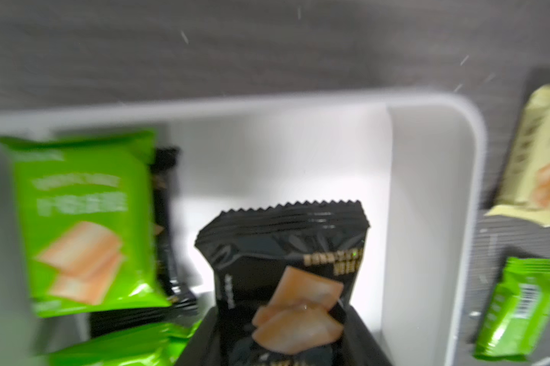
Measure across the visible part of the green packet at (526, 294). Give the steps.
True size ≈ 7.9 cm
Edges: (498, 360), (542, 258)
Apparent size = √((542 - 498)² + (360 - 258)²) = 111 px
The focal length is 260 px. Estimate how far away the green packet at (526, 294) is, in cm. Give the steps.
Distance from the camera = focal length · true size / apparent size = 260 · 7.9 / 111 = 18.5 cm
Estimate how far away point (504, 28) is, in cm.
14.4
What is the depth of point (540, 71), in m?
0.15
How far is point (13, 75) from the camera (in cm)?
10.9
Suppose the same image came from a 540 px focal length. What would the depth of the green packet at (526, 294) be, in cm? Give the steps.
Distance from the camera = focal length · true size / apparent size = 540 · 7.9 / 111 = 38.4 cm
